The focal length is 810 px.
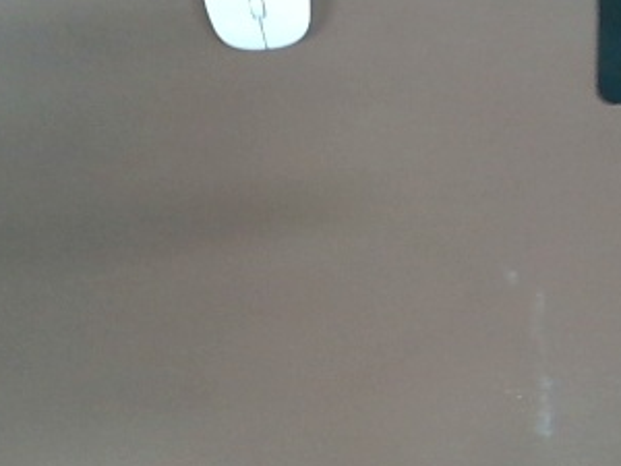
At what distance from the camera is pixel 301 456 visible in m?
0.586

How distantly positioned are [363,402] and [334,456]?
0.052 metres

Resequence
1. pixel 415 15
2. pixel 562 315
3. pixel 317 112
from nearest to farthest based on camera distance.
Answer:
pixel 415 15, pixel 317 112, pixel 562 315

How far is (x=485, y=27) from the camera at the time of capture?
1.453 feet

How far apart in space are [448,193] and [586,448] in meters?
0.227

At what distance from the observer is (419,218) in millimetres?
498

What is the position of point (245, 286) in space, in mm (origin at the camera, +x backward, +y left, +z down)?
(-527, 41, 34)

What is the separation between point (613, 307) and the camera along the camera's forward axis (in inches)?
20.35

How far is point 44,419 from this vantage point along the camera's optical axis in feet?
1.915

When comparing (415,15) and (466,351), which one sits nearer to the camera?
(415,15)

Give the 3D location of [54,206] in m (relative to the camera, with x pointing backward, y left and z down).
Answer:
(-0.510, 0.157, -0.017)

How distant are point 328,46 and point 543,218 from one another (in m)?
0.171

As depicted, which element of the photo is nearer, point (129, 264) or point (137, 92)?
point (137, 92)

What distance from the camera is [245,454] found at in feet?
1.928

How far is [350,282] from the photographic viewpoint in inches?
20.48

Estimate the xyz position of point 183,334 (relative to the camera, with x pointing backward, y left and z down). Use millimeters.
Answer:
(-546, 83, 67)

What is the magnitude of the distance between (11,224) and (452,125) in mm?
281

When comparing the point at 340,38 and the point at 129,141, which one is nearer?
the point at 340,38

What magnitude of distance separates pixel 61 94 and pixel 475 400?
33.5cm

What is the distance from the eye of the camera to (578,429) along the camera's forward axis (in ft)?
1.845

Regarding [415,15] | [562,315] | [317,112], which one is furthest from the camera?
[562,315]

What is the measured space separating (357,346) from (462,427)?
101 millimetres

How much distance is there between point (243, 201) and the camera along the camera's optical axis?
1.642 ft
